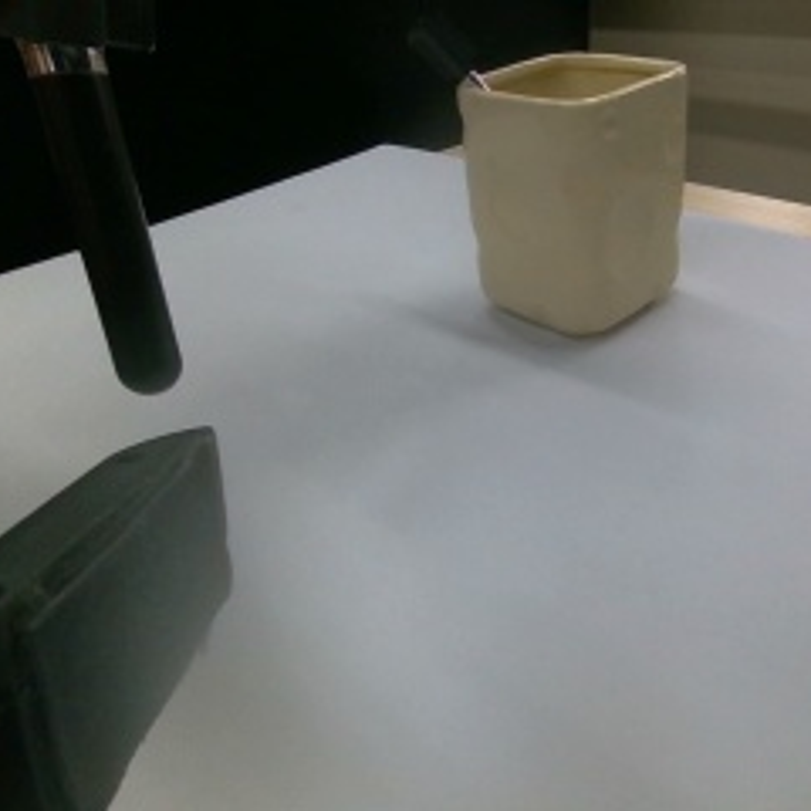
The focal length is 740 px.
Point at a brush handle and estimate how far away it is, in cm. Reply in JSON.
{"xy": [116, 238], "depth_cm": 17.2}
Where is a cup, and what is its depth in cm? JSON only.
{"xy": [582, 187], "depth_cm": 29.6}
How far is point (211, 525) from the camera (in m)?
0.09
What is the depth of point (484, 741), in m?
0.18
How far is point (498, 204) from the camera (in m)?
0.33
